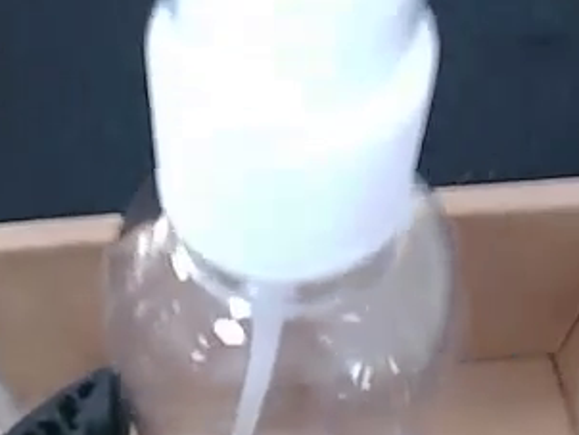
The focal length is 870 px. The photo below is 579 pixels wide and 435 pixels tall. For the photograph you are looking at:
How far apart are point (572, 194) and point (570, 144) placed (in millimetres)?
76

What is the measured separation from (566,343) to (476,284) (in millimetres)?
30

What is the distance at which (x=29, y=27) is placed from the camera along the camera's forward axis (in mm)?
251

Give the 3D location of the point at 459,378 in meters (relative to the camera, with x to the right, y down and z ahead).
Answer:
(0.036, 0.034, 0.184)

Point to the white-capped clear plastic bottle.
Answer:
[282,320]

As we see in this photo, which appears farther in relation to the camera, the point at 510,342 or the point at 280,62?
the point at 510,342

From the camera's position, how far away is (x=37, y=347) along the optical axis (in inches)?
6.72

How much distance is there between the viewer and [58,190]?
21.6 centimetres

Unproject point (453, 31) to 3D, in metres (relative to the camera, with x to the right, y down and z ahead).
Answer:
(0.045, -0.051, 0.250)

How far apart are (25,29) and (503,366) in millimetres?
162

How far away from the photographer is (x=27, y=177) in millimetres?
218

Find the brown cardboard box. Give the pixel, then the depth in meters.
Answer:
[532, 225], 0.155 meters

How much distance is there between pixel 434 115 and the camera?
0.232 meters

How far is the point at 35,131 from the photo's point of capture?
227 millimetres

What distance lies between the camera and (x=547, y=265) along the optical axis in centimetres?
16.3

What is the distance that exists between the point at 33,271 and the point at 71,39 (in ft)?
0.375

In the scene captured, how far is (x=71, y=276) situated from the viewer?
15.4 centimetres

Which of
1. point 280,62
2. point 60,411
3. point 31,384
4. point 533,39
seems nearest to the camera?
point 280,62
